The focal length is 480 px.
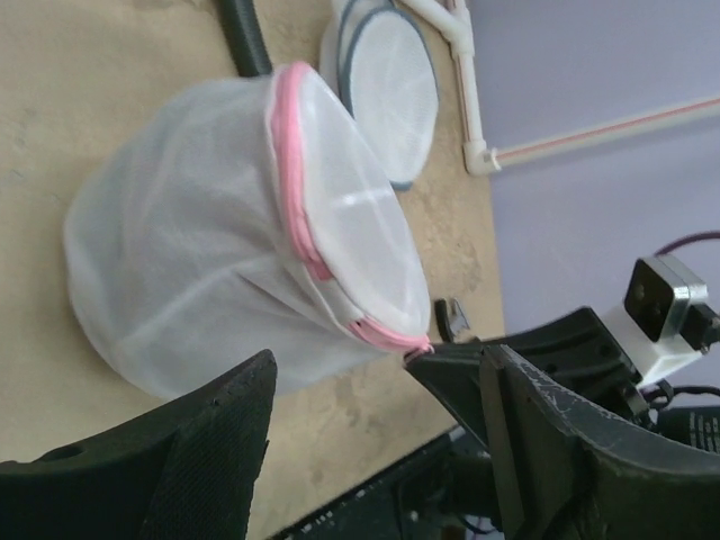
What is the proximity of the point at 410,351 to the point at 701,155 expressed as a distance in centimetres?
60.4

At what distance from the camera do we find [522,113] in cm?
77.0

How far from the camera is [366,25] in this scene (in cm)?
40.6

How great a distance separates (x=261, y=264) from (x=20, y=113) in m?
0.158

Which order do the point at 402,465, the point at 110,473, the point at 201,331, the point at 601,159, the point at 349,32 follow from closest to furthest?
the point at 110,473 < the point at 201,331 < the point at 349,32 < the point at 402,465 < the point at 601,159

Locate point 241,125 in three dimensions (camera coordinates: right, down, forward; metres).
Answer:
(-0.049, -0.060, 0.207)

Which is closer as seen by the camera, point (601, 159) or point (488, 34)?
point (601, 159)

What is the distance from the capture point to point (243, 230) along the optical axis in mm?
214

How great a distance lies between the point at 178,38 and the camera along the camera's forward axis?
0.343 m

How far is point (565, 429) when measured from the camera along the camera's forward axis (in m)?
0.081

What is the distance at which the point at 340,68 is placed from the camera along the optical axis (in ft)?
1.313

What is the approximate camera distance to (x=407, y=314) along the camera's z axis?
24.6 centimetres

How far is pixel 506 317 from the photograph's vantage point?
78.2 centimetres

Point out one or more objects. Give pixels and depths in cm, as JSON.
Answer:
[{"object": "laundry bag", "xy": [219, 249], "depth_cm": 22.1}]

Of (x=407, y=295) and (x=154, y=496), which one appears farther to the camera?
(x=407, y=295)

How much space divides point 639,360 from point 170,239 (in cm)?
26.1

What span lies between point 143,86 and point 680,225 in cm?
66.7

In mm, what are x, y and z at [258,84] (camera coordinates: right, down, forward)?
(-44, -81, 218)
